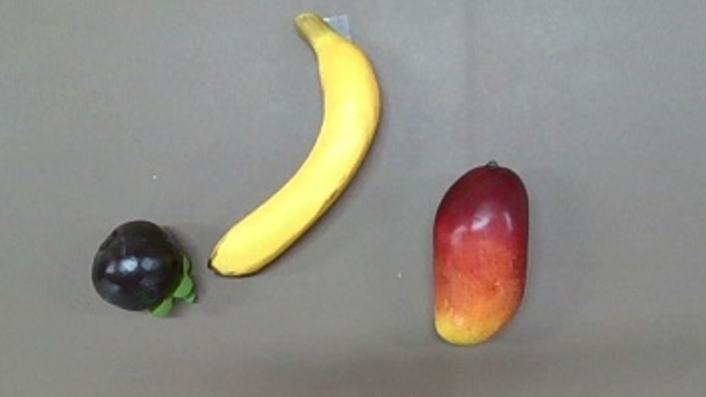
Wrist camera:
If someone at the camera is told to take the rightmost of the two, which do they pick, the banana or the dark purple fruit near 140,262?
=> the banana
Suppose a pointer is wrongly resting on the banana instead of the dark purple fruit near 140,262. To fix it, should it slide left or right in the picture?
=> left
